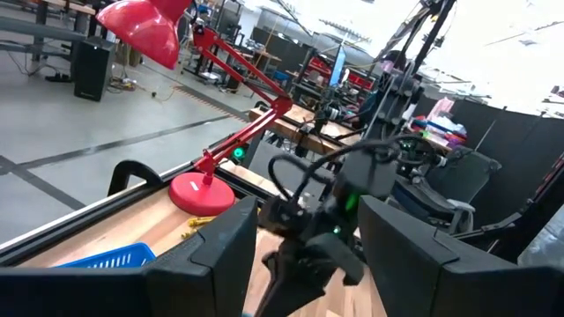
The spot at column 512, row 180 is how far from the camera, in feet? A rough figure will do. 8 feet
Tell me the distance from the camera to the spot at column 235, row 91. I need it in feet. A rough figure will do. 20 feet
How far back from the lens is the spot at column 418, row 185, in feet? A rough figure will do. 9 feet
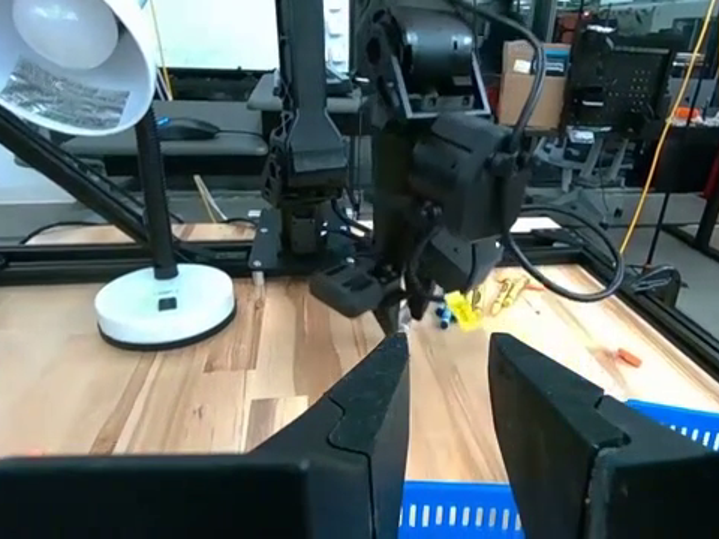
The spot at column 640, row 175 is how far from the camera, in feet? A rough figure will do. 10 feet
Tell me the distance from the camera to the spot at column 640, row 75. I need it in feet. A rough figure will do. 6 feet
How far back from the lens is the spot at column 701, row 53, in feet? A rough figure will do. 7 feet
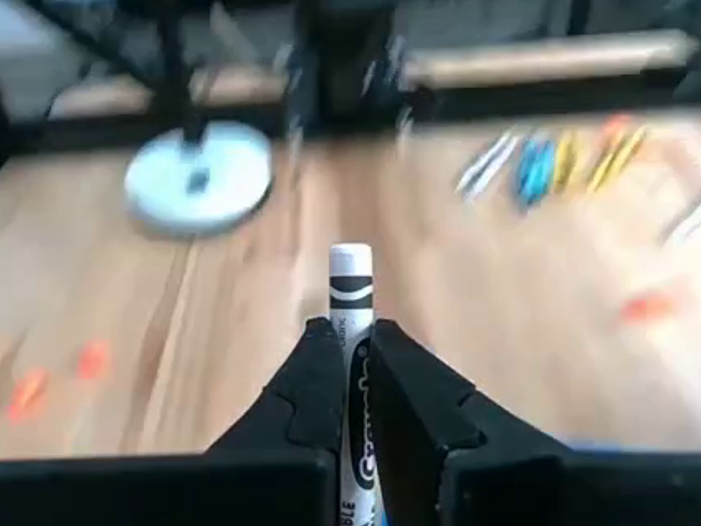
The spot at column 690, row 5 is how far from the camera, in feet? A rough figure will do. 9 feet
Tell me the distance from the camera to the spot at column 581, row 14. I need it in feet. A rough figure will do. 8 feet
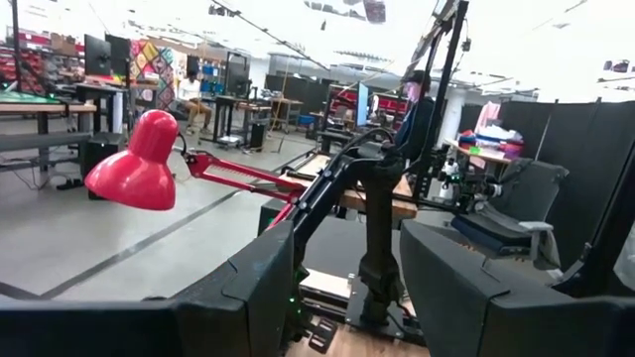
The spot at column 180, row 269 is how far from the camera, in feet? A rough figure will do. 7 feet
Tell me the distance from the camera to the spot at column 24, row 256. I need it in feet. A rough figure will do. 7 feet
